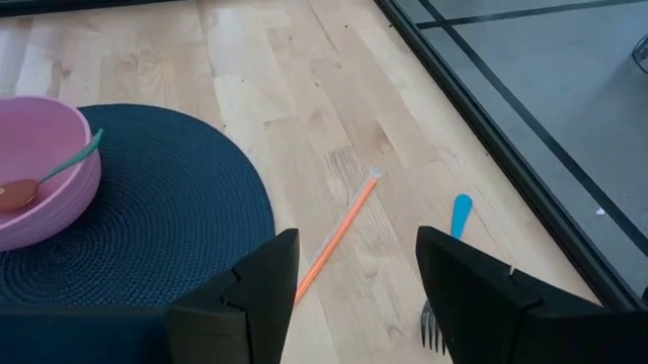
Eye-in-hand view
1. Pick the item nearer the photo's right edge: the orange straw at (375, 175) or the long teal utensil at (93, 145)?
the orange straw
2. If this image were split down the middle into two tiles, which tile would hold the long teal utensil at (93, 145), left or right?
left
